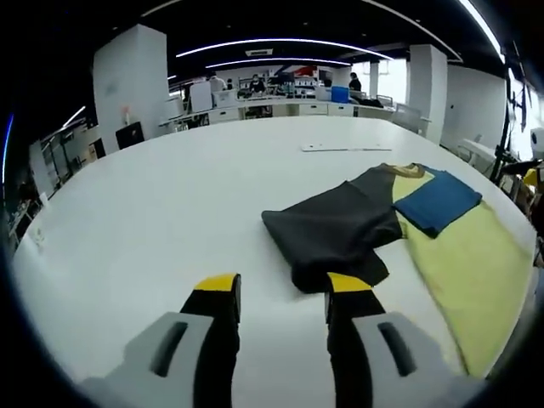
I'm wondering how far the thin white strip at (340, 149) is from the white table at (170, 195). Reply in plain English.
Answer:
The vector from the white table at (170, 195) to the thin white strip at (340, 149) has a length of 42.4 cm.
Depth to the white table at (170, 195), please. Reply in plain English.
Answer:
The white table at (170, 195) lies at roughly 29.9 cm from the camera.
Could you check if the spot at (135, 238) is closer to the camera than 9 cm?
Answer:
no
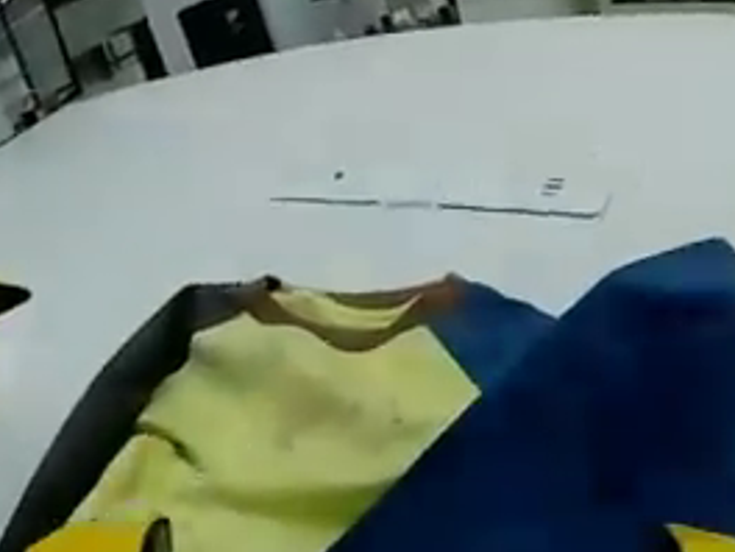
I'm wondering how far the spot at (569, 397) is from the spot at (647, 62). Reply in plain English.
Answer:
The vector from the spot at (647, 62) to the spot at (569, 397) has a length of 57.4 cm.
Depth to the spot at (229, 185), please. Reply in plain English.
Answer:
The spot at (229, 185) lies at roughly 60.8 cm from the camera.
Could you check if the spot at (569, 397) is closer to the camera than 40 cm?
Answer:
yes
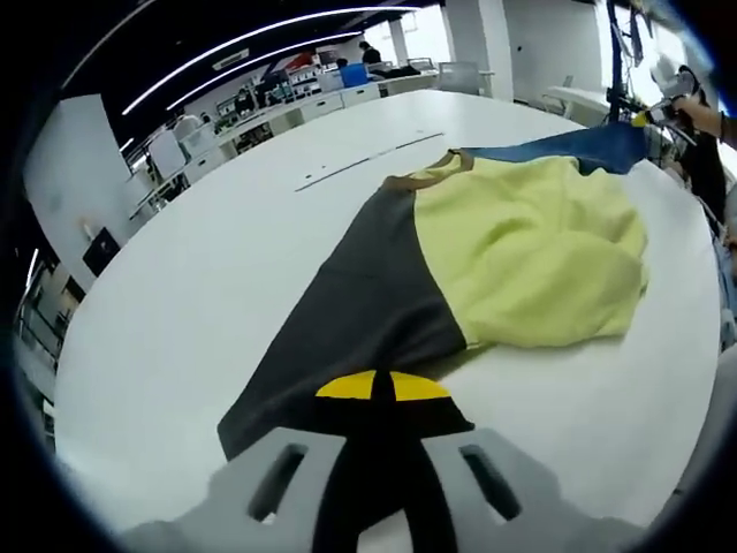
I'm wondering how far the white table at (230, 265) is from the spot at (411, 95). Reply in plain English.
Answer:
The vector from the spot at (411, 95) to the white table at (230, 265) has a length of 93.5 cm.
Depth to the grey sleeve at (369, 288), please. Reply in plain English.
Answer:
The grey sleeve at (369, 288) lies at roughly 18.1 cm from the camera.
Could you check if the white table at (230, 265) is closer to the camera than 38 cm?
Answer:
yes
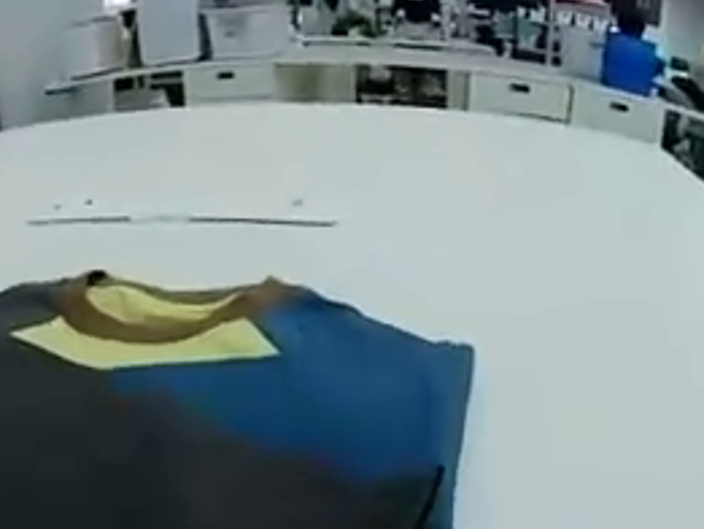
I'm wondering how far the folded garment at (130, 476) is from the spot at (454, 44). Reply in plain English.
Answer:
The vector from the spot at (454, 44) to the folded garment at (130, 476) has a length of 526.9 cm.
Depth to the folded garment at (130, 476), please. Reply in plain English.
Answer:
The folded garment at (130, 476) lies at roughly 18.9 cm from the camera.
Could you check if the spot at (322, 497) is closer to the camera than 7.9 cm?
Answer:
no
